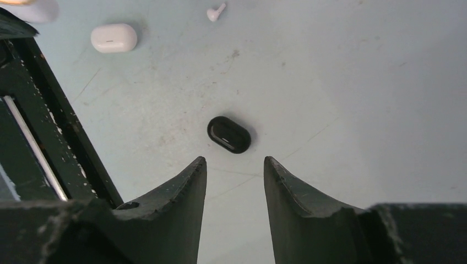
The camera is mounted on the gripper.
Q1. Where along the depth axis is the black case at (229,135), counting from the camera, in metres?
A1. That's 0.332 m.

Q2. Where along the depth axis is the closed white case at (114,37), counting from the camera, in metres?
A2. That's 0.336 m.

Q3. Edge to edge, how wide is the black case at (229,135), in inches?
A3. Maybe 1.5 in.

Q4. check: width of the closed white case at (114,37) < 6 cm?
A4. yes

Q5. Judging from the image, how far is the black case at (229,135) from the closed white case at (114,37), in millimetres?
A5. About 216 mm apart.

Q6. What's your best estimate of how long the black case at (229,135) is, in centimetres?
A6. I'd say 6.5 cm.

